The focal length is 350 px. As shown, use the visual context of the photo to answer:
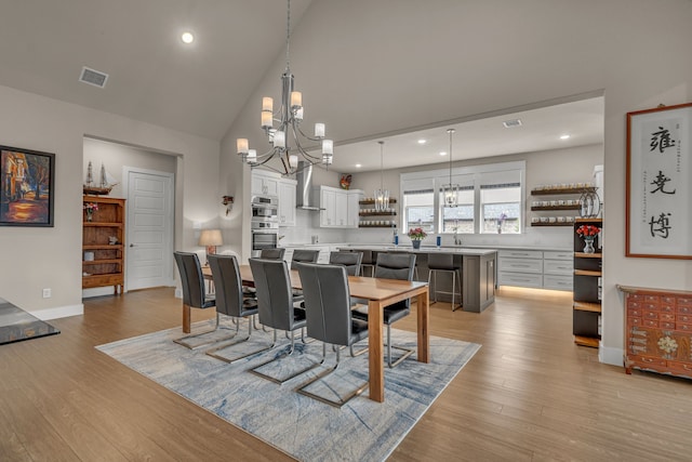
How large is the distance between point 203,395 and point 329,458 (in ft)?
3.73

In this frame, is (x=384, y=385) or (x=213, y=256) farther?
(x=213, y=256)

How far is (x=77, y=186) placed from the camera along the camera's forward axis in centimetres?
472

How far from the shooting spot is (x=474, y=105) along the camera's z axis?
4.23 metres

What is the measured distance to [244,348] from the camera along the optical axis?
3400mm

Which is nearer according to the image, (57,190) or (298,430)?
(298,430)

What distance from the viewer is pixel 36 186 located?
4.34 meters

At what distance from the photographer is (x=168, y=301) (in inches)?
220

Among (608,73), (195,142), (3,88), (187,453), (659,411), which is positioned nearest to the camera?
(187,453)

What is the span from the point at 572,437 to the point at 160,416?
247 cm

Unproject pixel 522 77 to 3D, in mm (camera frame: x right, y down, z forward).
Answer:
(1918, -1666, 3754)

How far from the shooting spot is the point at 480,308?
501 cm

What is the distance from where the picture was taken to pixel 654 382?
2.71 meters

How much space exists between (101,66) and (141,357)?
3785 millimetres

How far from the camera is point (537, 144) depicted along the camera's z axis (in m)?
6.50

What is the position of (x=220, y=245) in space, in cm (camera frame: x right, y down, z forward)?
(-221, 25, 607)

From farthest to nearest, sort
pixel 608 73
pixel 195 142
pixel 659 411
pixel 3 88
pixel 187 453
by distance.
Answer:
pixel 195 142
pixel 3 88
pixel 608 73
pixel 659 411
pixel 187 453

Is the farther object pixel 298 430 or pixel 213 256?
pixel 213 256

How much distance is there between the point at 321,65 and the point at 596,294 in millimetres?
4475

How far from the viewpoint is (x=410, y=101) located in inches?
182

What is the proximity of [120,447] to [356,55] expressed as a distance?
4.66 metres

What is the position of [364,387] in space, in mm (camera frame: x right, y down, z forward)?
(140, 1158, 2557)

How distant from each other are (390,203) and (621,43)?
602cm
